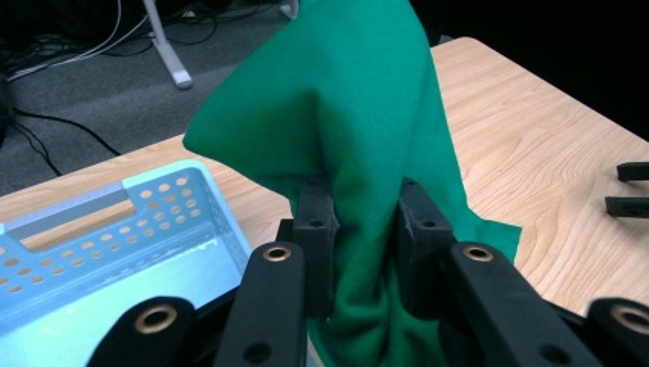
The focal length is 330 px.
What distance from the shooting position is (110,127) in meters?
1.243

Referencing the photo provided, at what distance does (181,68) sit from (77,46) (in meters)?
0.568

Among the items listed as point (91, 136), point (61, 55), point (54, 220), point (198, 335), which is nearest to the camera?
point (198, 335)

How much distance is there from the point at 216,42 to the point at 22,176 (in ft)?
3.323

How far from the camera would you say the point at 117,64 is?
149.5 cm

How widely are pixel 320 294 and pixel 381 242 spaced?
2.2 cm

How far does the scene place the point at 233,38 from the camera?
1698 millimetres

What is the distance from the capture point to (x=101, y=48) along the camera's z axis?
155.2 cm

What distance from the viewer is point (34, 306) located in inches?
11.06

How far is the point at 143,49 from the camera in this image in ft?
5.195

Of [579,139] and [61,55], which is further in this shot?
[61,55]

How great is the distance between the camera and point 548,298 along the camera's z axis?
32.0 cm

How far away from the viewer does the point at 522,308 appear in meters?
0.055

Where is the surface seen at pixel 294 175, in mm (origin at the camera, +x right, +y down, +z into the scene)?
(-11, -3, 126)

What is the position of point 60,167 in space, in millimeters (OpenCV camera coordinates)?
(-893, -54, 1113)

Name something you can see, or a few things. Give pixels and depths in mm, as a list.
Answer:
- cloth (345, 115): 90 mm
- basket (92, 253): 287 mm

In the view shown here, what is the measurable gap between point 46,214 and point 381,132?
27.3cm

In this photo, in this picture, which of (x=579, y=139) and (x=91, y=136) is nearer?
(x=579, y=139)
